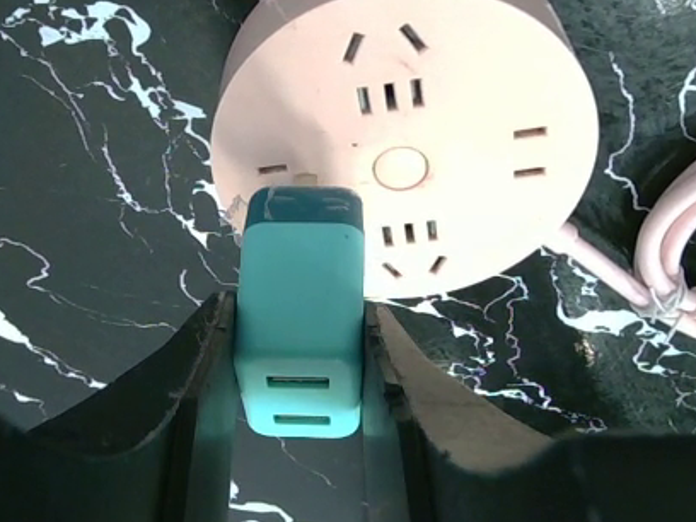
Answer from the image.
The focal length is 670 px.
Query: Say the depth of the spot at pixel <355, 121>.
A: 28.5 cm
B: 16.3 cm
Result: B
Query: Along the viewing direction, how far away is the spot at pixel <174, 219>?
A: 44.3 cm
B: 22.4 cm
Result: B
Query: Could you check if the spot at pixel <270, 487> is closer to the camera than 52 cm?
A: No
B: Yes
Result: B
